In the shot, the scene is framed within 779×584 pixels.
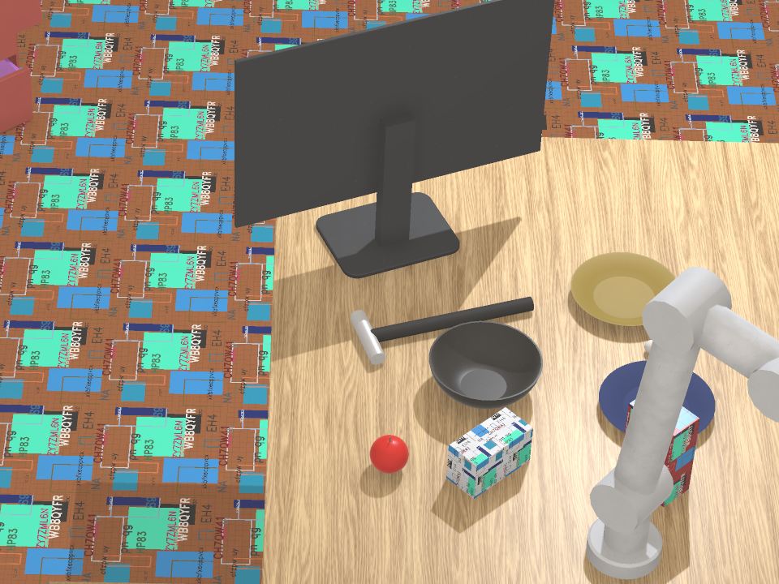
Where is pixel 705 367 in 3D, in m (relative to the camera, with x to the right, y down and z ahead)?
(0.532, 0.128, 4.680)

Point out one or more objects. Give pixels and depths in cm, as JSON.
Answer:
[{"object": "bowl", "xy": [485, 364], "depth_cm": 465.7}, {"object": "plate", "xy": [618, 286], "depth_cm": 481.6}]

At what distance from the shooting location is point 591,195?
16.398 ft

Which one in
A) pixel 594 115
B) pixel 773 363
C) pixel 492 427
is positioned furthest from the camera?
pixel 594 115

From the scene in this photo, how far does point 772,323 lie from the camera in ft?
15.642

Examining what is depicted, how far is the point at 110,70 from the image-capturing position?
20.934 ft

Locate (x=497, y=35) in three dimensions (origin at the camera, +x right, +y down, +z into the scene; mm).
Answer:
(181, -433, 4681)

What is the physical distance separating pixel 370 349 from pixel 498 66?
0.534 meters

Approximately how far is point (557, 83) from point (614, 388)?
74.82 inches

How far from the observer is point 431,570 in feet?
14.177

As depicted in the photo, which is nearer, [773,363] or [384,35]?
[773,363]

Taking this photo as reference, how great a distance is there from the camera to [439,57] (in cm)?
466.1

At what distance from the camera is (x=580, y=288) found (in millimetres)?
4792

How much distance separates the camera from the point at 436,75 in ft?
15.368

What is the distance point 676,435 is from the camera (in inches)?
170.55

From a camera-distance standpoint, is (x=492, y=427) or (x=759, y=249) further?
(x=759, y=249)

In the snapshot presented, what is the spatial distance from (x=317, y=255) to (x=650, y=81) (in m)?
1.786

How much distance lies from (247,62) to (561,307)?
717mm
